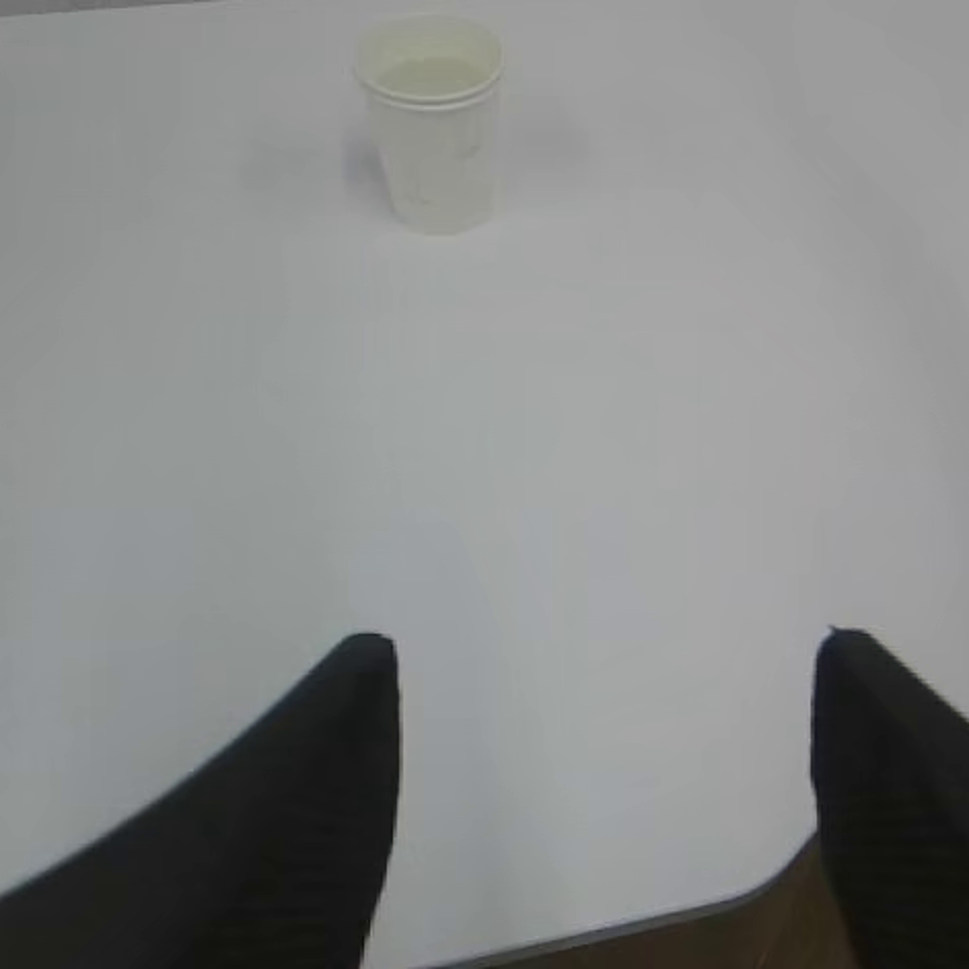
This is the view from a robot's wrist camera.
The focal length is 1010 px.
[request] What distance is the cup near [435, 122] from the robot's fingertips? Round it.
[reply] The Euclidean distance from the gripper fingertips to the cup near [435, 122] is 40 cm.
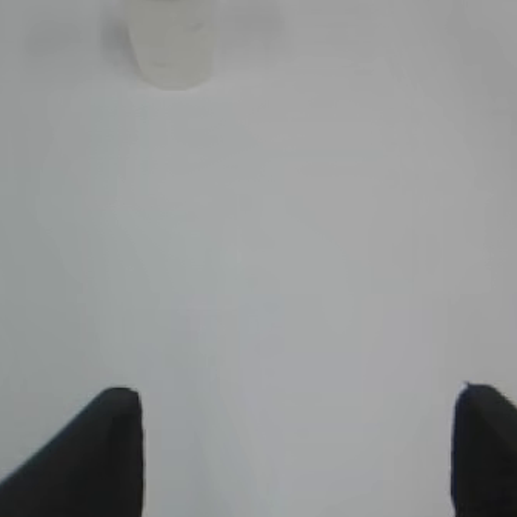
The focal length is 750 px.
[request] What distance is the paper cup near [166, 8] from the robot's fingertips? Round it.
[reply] The Euclidean distance from the gripper fingertips to the paper cup near [166, 8] is 40 cm.
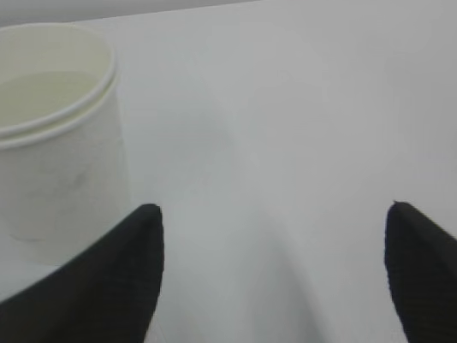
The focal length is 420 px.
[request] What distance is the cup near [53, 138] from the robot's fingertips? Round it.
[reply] The Euclidean distance from the gripper fingertips to the cup near [53, 138] is 8 cm.
